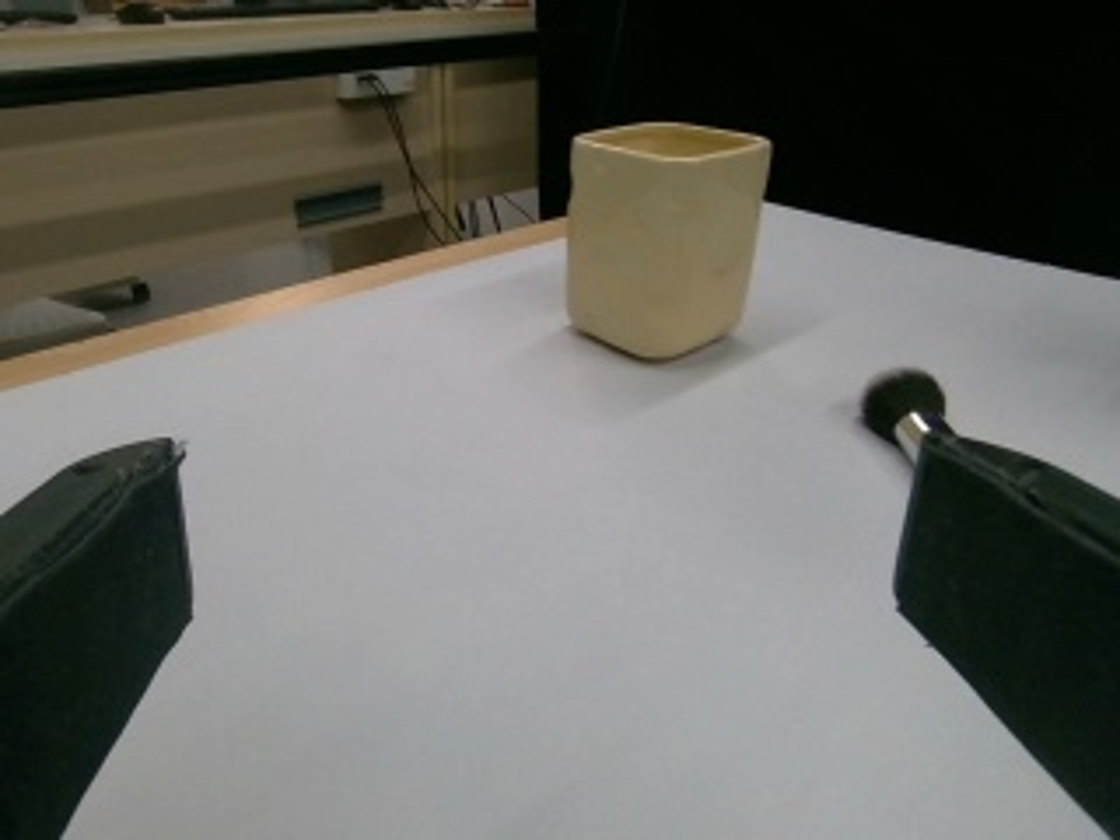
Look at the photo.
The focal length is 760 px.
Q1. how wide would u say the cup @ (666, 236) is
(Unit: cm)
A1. 9.9 centimeters

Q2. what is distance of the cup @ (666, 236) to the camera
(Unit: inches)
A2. 14.7 inches

